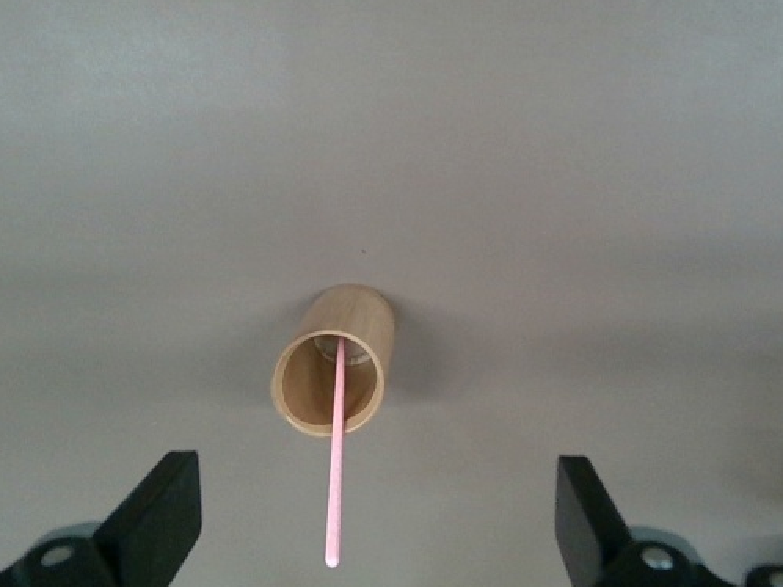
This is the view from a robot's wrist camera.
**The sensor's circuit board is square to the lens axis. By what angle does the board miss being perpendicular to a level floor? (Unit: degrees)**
74°.

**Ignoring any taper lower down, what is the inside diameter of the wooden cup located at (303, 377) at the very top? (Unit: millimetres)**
74 mm.

